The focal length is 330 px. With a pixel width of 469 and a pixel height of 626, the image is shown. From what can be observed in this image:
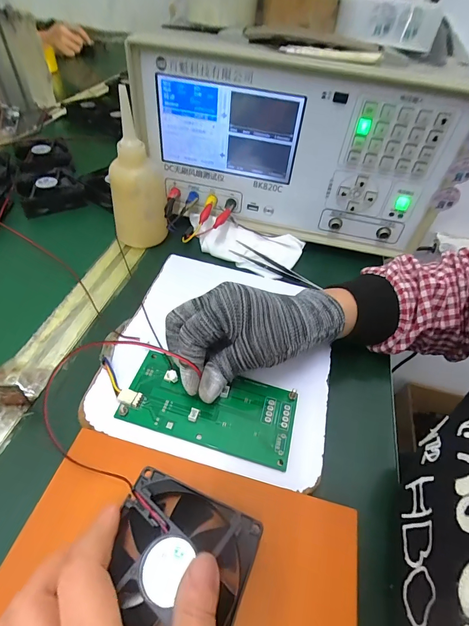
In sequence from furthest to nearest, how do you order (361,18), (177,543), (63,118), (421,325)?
(63,118) → (361,18) → (421,325) → (177,543)

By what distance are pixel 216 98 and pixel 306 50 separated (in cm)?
9.5

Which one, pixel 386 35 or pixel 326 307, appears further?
pixel 386 35

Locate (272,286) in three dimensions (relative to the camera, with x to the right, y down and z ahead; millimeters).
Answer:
(43, -31, 382)

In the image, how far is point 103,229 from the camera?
0.46 m

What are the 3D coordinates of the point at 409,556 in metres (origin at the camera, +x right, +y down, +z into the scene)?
(0.101, 0.140, 0.192)

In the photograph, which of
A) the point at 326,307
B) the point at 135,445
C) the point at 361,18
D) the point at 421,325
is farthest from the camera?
the point at 361,18

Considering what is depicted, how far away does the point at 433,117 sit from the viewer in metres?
0.31

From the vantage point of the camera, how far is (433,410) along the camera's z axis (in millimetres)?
879

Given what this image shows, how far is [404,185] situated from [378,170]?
0.03 metres

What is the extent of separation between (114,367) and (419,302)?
0.901ft

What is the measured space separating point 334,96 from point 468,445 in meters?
0.31

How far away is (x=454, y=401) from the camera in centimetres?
83.3

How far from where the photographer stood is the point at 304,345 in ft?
0.85

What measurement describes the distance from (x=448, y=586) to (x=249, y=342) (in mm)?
168

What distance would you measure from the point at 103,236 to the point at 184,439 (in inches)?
12.92

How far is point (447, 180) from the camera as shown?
34.0cm

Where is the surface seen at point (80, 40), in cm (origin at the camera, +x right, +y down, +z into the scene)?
(-45.4, -80.4, 97.9)

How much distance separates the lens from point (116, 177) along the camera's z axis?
0.36 meters

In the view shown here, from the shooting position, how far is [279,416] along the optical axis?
26.7 centimetres

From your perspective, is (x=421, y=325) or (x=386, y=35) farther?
(x=386, y=35)

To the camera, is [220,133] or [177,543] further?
[220,133]

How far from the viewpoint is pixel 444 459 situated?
8.00 inches
